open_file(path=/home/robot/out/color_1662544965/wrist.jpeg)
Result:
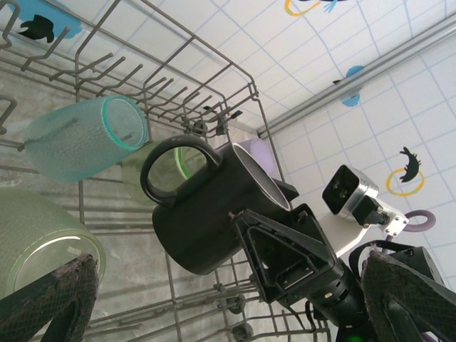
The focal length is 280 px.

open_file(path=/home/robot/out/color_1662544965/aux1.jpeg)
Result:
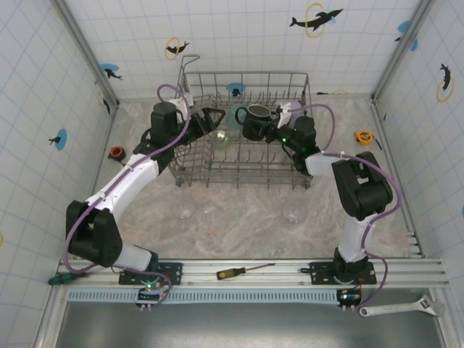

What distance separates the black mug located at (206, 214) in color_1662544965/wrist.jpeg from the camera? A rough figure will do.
22 centimetres
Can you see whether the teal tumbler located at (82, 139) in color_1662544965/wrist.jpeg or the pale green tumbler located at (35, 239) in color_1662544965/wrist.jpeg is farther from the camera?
the teal tumbler
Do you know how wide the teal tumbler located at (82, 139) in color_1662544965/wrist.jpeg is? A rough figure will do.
7 centimetres
